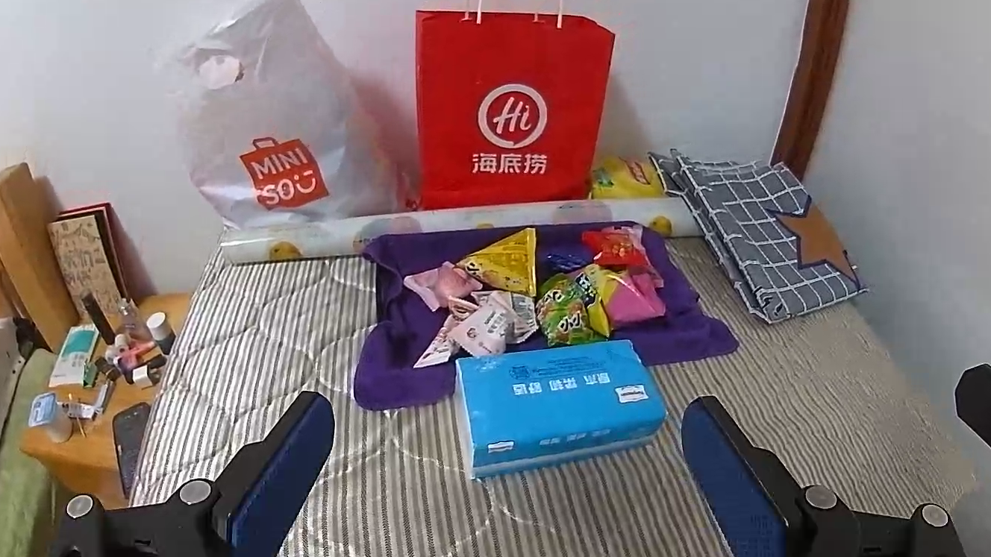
the blue pack - width	4 inches
less depth (the blue pack vs the purple cloth)	the blue pack
